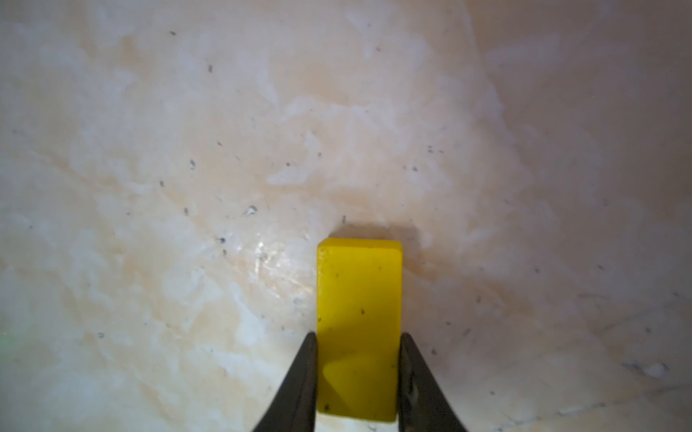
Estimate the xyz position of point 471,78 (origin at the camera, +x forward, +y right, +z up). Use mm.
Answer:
(93, 48, 48)

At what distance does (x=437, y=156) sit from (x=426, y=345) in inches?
2.86

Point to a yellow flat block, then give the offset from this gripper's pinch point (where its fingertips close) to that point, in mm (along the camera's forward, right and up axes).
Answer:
(359, 321), offset (-5, 4, 14)

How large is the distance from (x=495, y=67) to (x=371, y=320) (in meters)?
0.100

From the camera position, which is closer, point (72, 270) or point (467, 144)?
point (467, 144)

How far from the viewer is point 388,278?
0.290 feet

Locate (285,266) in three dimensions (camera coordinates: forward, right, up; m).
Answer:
(0.105, -0.026, -0.021)

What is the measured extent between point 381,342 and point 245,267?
64 mm

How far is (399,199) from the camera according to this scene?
99 mm

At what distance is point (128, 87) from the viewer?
0.349ft

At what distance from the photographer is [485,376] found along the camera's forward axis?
10.0 cm

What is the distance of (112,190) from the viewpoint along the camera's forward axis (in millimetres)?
111

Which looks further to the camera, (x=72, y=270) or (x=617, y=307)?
(x=72, y=270)

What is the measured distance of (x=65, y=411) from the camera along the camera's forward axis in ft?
0.398

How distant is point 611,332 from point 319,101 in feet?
0.470

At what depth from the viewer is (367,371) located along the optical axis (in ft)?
0.294

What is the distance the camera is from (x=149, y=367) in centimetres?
11.5
